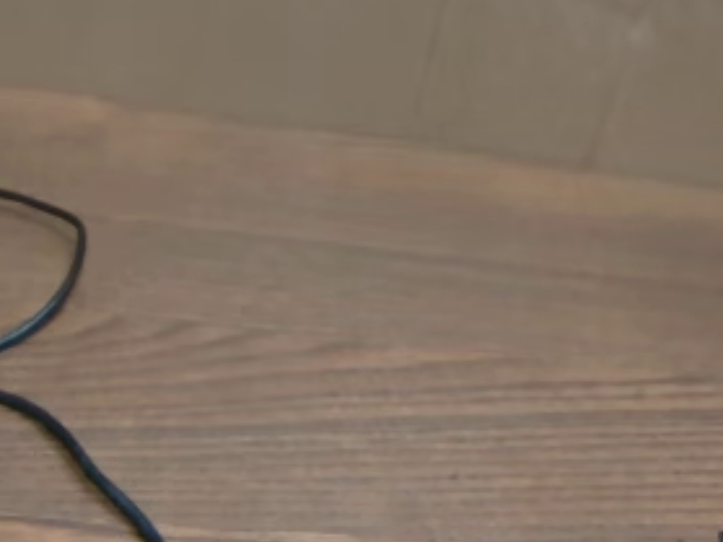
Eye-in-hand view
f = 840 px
I want to know how far the spot at pixel [120, 512] is from the camera.
299 mm
I want to know how far the spot at pixel [693, 188] is from the camera.
675 mm
I want to know how far the spot at pixel [172, 286] is from the camera.
419 mm
I want to know how far the spot at pixel [677, 232] is from the camera.
596 mm
I want to know how far the spot at pixel [708, 154] is from the camera.
677 mm
